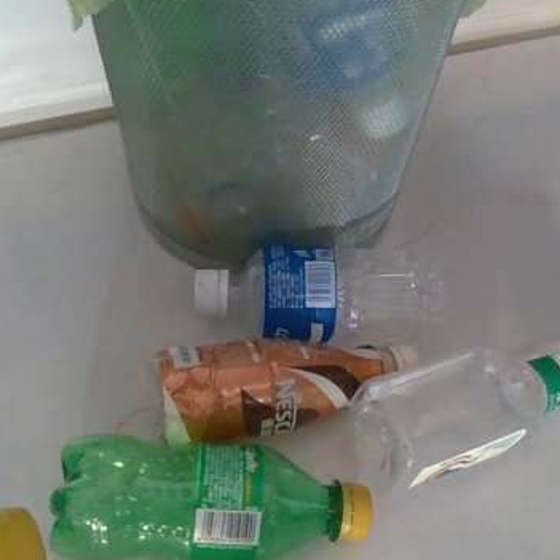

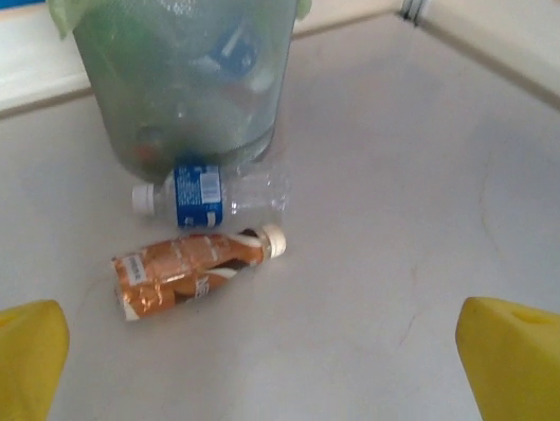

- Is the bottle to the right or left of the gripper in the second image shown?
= left
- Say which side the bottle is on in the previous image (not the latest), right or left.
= left
